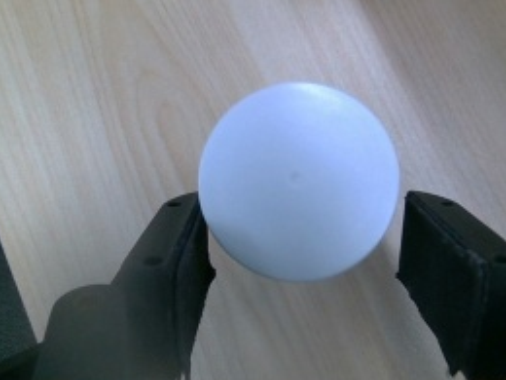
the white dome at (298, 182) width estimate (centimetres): 4.0
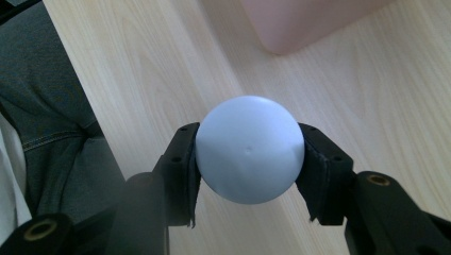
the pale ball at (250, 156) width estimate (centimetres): 4.0
